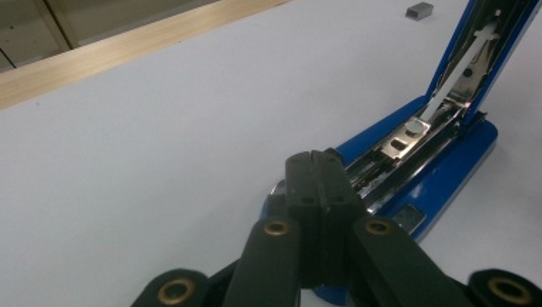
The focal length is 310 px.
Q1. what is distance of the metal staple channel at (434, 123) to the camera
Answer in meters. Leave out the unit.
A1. 0.137

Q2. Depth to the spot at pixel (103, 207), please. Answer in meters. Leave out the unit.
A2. 0.147

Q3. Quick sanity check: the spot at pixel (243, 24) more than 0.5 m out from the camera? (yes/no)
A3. no

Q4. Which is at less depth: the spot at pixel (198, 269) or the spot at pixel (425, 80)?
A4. spot at pixel (198, 269)

